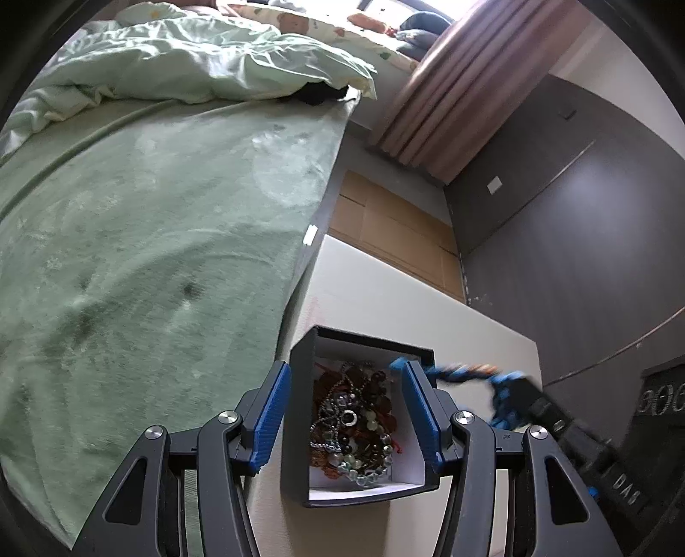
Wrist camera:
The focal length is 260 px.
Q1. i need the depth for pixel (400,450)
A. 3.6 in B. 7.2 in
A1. B

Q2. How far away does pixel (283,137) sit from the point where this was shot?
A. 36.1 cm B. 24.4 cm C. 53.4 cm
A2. A

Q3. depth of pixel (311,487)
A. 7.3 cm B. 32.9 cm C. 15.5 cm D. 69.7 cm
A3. C

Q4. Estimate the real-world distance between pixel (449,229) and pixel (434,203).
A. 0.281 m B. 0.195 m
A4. B

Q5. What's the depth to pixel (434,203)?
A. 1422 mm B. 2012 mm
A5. A

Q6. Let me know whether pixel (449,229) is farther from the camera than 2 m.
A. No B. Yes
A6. A

